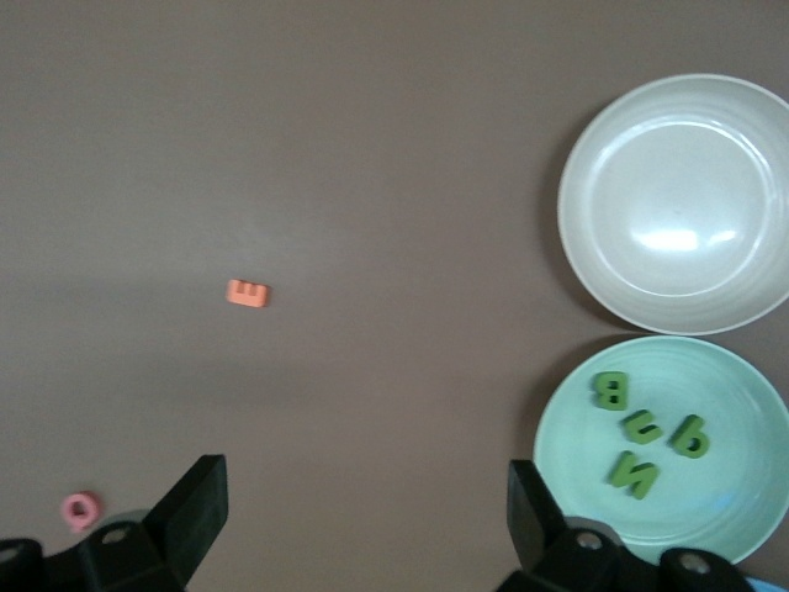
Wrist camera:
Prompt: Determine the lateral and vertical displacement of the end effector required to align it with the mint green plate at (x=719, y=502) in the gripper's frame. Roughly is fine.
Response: Correction is 27 cm to the right and 12 cm down.

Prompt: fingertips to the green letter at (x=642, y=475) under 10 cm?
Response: no

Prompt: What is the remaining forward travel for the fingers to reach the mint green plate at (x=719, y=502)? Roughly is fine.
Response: Approximately 21 cm.

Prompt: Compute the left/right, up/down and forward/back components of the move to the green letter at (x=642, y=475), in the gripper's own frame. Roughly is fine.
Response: The hand-frame displacement from the fingertips to the green letter at (x=642, y=475) is 21 cm to the right, 10 cm down and 22 cm forward.

